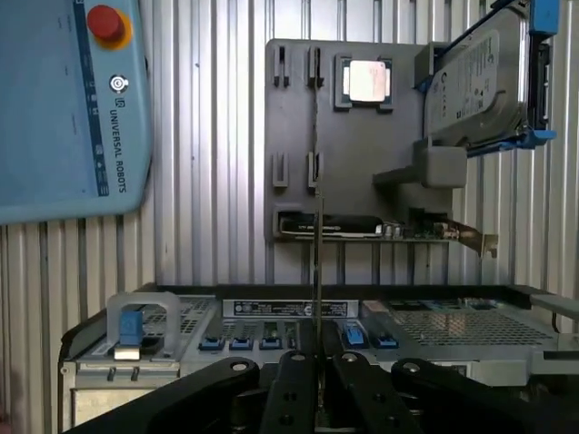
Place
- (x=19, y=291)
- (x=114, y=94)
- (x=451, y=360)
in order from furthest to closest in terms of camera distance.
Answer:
(x=19, y=291)
(x=114, y=94)
(x=451, y=360)

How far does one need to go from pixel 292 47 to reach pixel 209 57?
3.52 inches

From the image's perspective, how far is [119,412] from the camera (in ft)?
0.251

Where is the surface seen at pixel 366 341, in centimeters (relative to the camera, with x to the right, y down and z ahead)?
(5.6, 9.0, 25.6)

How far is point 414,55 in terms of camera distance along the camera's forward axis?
1.275ft

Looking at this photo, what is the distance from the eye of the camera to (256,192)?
1.274 ft

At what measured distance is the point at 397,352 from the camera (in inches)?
9.40

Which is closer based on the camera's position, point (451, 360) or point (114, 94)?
point (451, 360)

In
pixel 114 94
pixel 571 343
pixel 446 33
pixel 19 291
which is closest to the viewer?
pixel 571 343

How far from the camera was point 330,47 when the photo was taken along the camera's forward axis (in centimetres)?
38.3

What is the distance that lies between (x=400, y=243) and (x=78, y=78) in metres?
0.370

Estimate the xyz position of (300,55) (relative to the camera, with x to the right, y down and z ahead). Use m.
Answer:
(0.012, -0.171, 0.381)

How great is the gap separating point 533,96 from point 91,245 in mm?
417

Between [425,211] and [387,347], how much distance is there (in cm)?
19.4

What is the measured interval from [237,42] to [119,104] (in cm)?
14.2

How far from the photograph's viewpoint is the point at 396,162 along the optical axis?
0.389m

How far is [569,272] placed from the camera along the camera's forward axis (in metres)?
0.415

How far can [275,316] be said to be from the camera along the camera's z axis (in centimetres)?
37.6

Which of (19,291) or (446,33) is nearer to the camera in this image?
(19,291)

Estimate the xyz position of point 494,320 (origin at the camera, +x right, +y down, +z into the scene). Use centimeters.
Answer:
(18.4, 9.3, 31.6)

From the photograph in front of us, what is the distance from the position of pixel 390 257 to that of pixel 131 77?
32.5 cm

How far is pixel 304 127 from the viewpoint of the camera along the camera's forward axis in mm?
382
